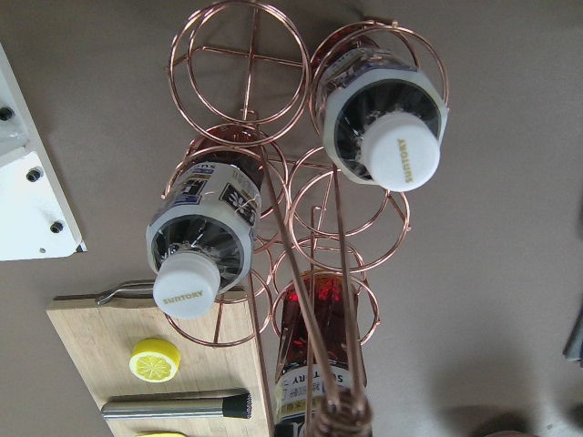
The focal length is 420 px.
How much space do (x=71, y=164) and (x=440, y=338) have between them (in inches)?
18.36

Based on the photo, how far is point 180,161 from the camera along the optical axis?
0.403 m

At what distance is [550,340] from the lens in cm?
53.7

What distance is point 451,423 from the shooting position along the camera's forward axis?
0.635 meters

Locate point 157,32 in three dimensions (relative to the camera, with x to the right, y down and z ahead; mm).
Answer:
(-109, -153, 342)

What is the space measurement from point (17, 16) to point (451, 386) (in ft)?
2.104

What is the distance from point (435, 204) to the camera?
0.431 m

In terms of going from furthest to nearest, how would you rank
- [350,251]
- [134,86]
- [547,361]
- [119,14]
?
[547,361] > [350,251] > [134,86] > [119,14]

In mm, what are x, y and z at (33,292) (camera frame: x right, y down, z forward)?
(-299, 83, 488)

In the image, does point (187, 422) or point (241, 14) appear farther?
point (187, 422)

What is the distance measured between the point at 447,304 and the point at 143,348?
365mm

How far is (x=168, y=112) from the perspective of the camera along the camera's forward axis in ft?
1.239

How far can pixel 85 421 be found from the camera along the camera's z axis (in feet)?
2.057

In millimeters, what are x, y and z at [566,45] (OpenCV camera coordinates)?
(226, -145, 347)

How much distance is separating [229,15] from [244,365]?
0.405m

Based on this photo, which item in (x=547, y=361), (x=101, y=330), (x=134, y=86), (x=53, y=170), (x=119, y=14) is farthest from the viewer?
(x=547, y=361)

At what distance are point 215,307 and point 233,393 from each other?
0.157 metres

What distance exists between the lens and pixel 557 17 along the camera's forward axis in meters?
0.336

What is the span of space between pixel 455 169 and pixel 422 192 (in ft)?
0.125

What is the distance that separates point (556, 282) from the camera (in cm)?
48.6

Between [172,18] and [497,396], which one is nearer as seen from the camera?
[172,18]

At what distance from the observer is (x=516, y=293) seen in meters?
0.495

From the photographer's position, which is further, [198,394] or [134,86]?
[198,394]
